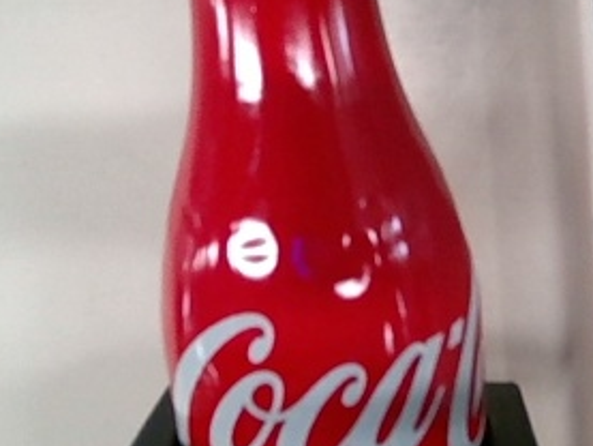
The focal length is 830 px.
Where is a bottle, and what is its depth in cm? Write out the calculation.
Pixel: (322, 318)
Endpoints: (169, 221), (453, 204)
Apparent size = √((453 - 169)² + (221 - 204)²) = 285 px
Actual size ≈ 3.9 cm
Distance from the camera = focal length · actual size / apparent size = 830 · 3.9 / 285 = 11.4 cm
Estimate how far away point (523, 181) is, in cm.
18.6
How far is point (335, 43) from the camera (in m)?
0.107
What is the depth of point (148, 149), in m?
0.202
